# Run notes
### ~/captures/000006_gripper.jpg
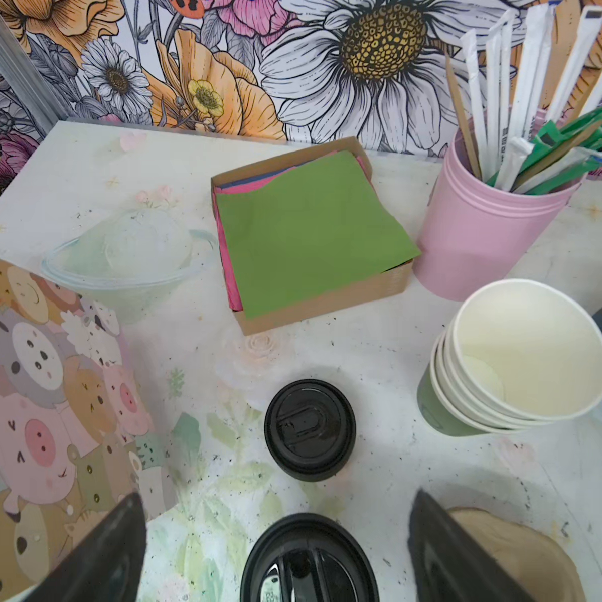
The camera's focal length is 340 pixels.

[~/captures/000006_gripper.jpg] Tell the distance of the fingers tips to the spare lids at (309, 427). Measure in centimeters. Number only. 22.7
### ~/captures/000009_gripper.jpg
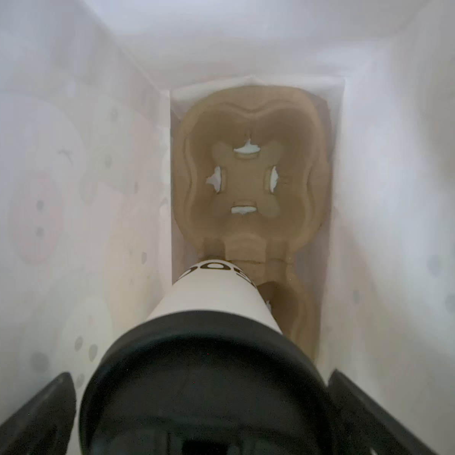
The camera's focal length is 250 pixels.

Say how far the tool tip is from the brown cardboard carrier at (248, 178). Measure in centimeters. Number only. 14.8
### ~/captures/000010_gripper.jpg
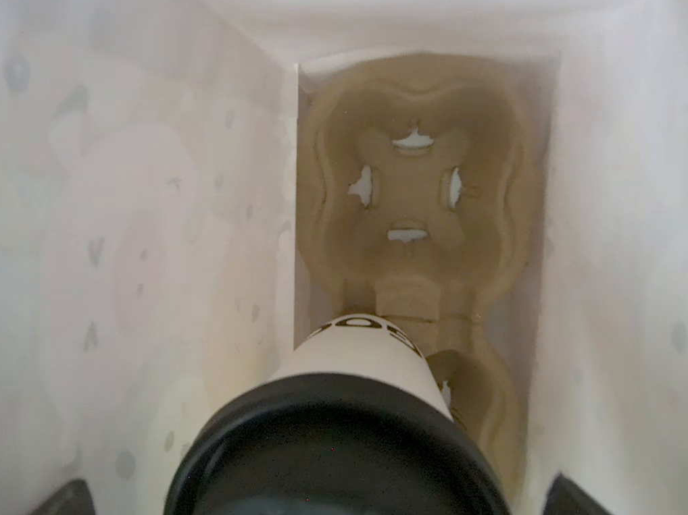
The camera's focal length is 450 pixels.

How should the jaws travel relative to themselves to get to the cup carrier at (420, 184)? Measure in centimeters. 4.8 to the right, 1.9 up, 13.4 forward
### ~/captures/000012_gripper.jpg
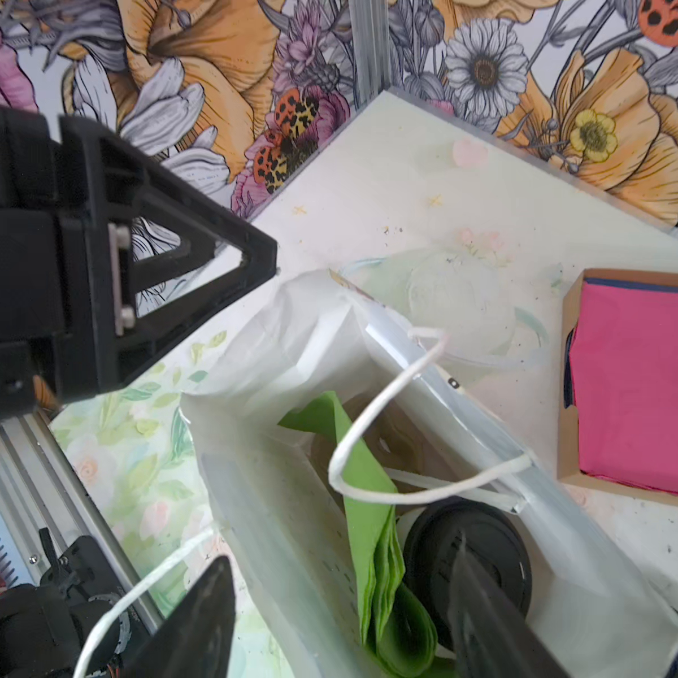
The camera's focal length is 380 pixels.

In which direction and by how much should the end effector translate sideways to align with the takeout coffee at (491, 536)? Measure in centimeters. 9.9 to the right
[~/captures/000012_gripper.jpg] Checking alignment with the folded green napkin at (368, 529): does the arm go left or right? right
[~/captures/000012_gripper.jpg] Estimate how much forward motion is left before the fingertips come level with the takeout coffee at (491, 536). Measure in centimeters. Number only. 11.0
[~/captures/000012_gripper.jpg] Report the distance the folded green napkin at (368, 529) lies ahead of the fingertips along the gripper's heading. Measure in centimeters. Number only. 5.8
